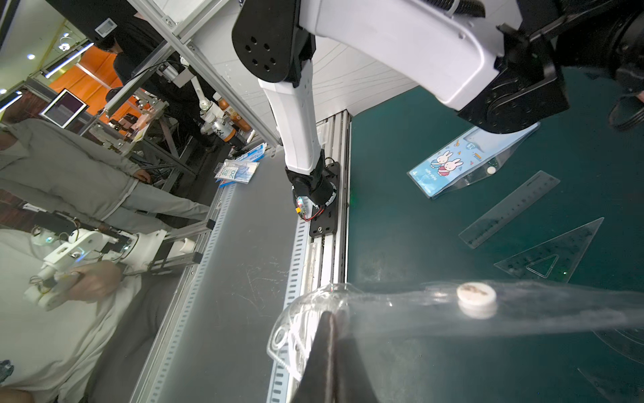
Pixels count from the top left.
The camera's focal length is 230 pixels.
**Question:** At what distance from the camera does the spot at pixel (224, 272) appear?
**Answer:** approximately 62.9 centimeters

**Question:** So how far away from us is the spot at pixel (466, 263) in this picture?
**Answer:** approximately 35.1 centimeters

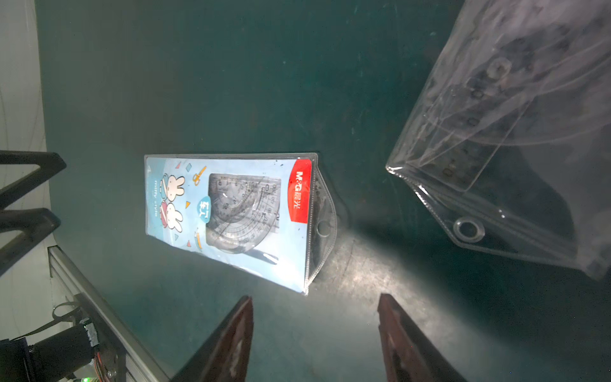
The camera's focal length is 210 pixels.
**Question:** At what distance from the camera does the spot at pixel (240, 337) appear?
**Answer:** approximately 7.6 centimeters

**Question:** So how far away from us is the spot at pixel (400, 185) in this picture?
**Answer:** approximately 11.5 centimeters

